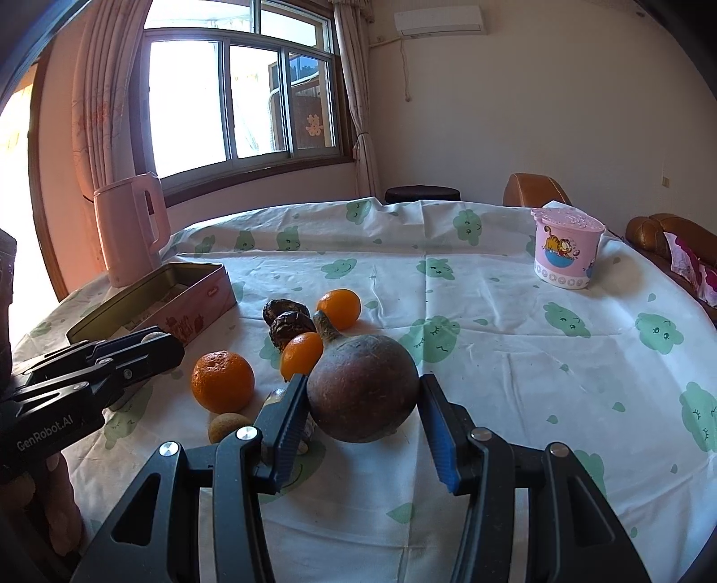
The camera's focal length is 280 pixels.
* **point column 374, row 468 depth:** 0.129 metres
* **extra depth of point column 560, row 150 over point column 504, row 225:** 1.171 metres
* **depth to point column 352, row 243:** 0.411 metres
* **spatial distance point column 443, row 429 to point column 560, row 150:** 2.560 metres
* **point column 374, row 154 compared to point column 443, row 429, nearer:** point column 443, row 429
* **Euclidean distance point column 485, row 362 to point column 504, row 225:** 0.276 metres
